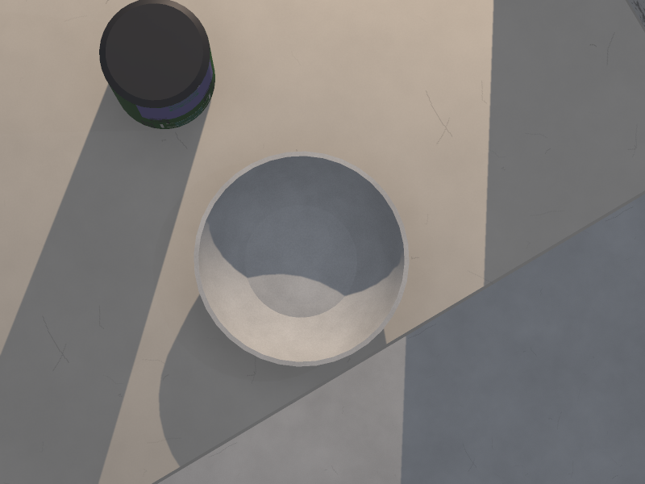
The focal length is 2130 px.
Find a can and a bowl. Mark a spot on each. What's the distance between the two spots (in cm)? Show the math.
Can: at (158, 63), depth: about 126.7 cm
Bowl: at (301, 259), depth: about 138.0 cm
Offset in the image plane: about 14.4 cm
Depth offset = 138.0 - 126.7 = 11.3 cm
Straight-line distance = sqrt(offset in the image plane^2 + depth offset^2) = sqrt(14.4^2 + 11.3^2) = 18.3 cm
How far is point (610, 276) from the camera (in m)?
2.187
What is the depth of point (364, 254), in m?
1.378
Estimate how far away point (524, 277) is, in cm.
218.5
